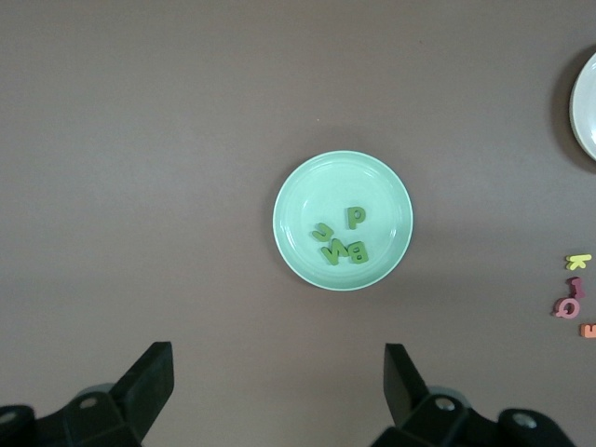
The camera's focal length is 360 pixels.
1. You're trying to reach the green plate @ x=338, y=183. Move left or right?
right
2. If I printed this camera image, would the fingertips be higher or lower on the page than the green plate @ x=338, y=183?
lower
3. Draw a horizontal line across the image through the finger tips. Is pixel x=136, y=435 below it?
yes
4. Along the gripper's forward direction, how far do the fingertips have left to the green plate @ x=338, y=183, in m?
0.376
